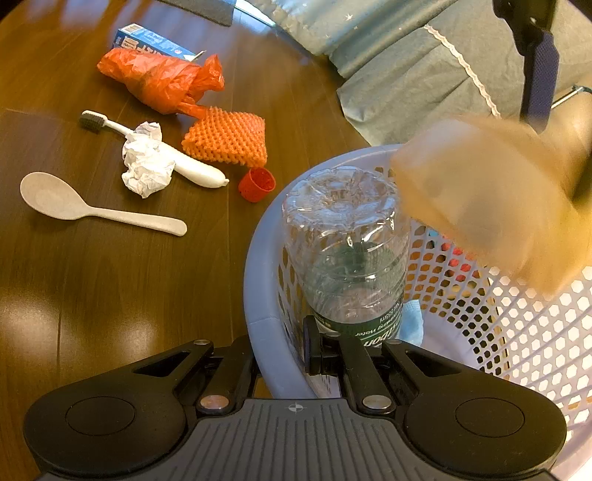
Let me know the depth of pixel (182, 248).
~8.5 inches
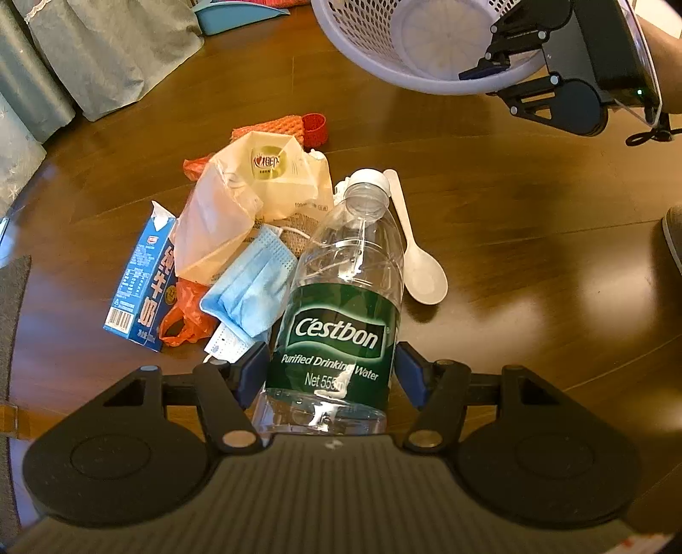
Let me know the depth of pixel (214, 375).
~3.5 inches
